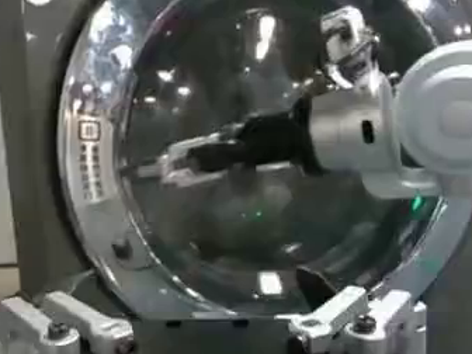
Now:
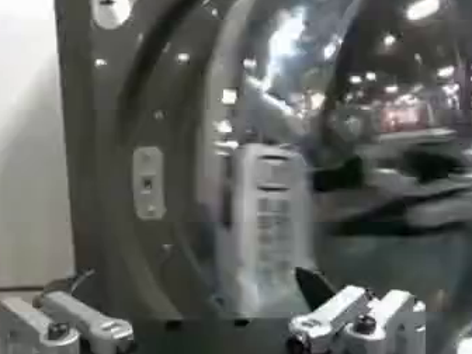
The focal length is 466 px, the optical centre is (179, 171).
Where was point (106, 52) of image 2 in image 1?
[36, 28]
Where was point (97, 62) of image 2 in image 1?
[28, 37]
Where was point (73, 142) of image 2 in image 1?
[8, 118]
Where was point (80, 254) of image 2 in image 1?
[19, 228]
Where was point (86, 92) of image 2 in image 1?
[19, 68]
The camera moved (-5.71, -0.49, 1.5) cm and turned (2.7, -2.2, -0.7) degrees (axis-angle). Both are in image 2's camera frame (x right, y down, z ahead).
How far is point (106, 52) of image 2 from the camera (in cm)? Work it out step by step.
Match in image 1: (36, 28)
Lens distortion: small
Without the rotation = (36, 28) rotated by (-2.7, 2.2, 0.7) degrees = (59, 52)
Disparity in x = 59 − 106 = -47 px
Pixels from centre = 59 − 179 = -120 px
Depth = (focal length × move right − pixels from centre × move ahead) ÷ disparity = (466 × (-5.71) − (-120) × 1.5) ÷ (-47) = (-2660.86 − (-180)) ÷ (-47) = -2480.86 ÷ (-47) = 52.8 cm
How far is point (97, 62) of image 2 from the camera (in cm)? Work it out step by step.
Match in image 1: (28, 37)
Lens distortion: small
Without the rotation = (28, 37) rotated by (-2.7, 2.2, 0.7) degrees = (51, 60)
Disparity in x = 51 − 97 = -46 px
Pixels from centre = 51 − 179 = -128 px
Depth = (focal length × move right − pixels from centre × move ahead) ÷ disparity = (466 × (-5.71) − (-128) × 1.5) ÷ (-46) = (-2660.86 − (-192)) ÷ (-46) = -2468.86 ÷ (-46) = 53.7 cm
